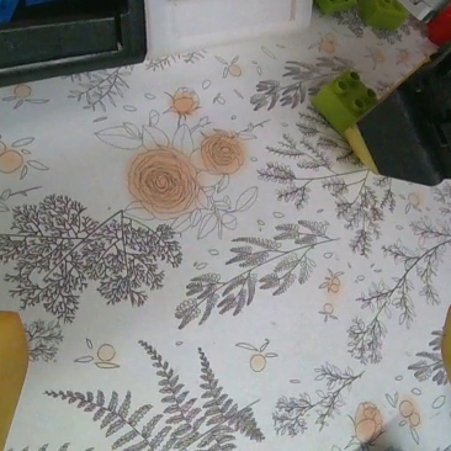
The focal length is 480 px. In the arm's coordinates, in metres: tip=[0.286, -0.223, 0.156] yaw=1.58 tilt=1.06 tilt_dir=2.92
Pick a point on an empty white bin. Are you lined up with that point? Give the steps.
Empty white bin: at (221, 8)
Where the gripper would land if lowered vertically: (112, 400)
Error right in the image ≈ 0.031 m
Error up in the image ≈ 0.198 m
Image right, in the arm's axes = (cos(yaw), sin(yaw)) = (cos(1.58), sin(1.58)) = (-0.009, 1.000)
Image up, in the arm's axes = (-sin(yaw), cos(yaw)) = (-1.000, -0.009)
Move = error right · image right + error up · image up = 0.031 · (-0.009, 1.000) + 0.198 · (-1.000, -0.009) = (-0.198, 0.029) m
Goal = tip + move = (0.286, -0.223) + (-0.198, 0.029) = (0.088, -0.194) m
Length of the move = √((-0.198)² + 0.029²) = 0.200 m
Lined up (within 0.02 m)? 0.200 ≥ 0.02, so no
